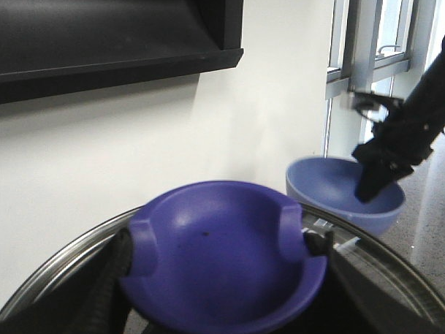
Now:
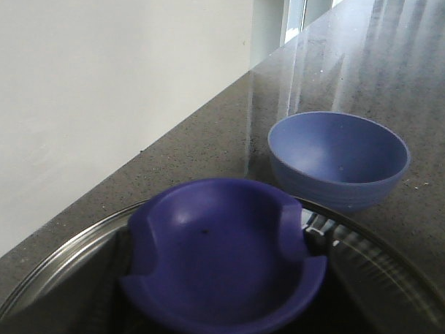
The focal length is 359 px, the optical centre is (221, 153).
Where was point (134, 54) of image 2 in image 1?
[221, 166]
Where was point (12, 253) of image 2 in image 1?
hidden
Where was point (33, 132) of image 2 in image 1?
hidden
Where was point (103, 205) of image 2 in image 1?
hidden
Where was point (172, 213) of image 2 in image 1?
moved
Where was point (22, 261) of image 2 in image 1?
hidden
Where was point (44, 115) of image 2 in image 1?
hidden
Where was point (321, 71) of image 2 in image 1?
hidden
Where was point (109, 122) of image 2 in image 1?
hidden
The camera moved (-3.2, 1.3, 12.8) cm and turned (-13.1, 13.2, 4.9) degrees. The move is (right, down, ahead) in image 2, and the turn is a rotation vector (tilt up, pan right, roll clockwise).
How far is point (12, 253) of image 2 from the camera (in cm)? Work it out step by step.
Match in image 1: hidden, so can't triangulate
Estimated depth ≈ 34.8 cm
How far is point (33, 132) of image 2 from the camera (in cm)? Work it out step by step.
Match in image 1: hidden, so can't triangulate
Estimated depth ≈ 33.8 cm
